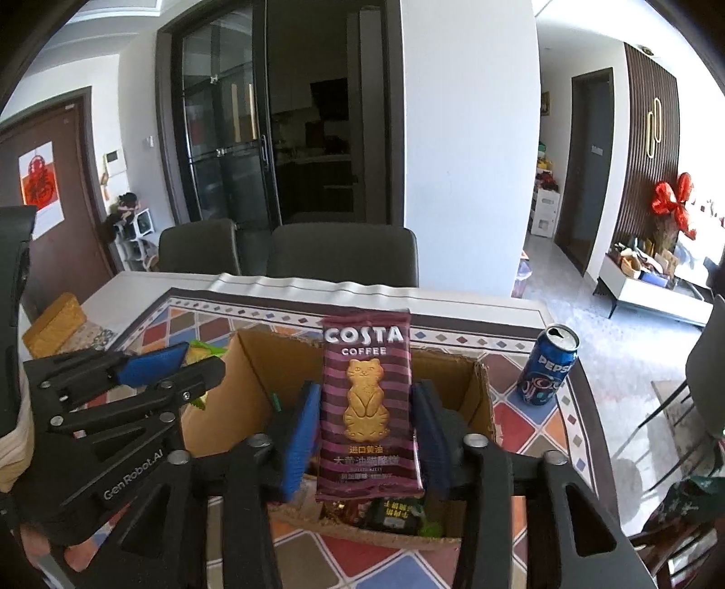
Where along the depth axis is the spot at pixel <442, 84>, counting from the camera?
It's about 0.837 meters away.

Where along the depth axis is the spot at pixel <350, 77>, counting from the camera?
It's about 1.074 meters away.

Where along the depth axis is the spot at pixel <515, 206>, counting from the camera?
It's about 1.084 meters away.

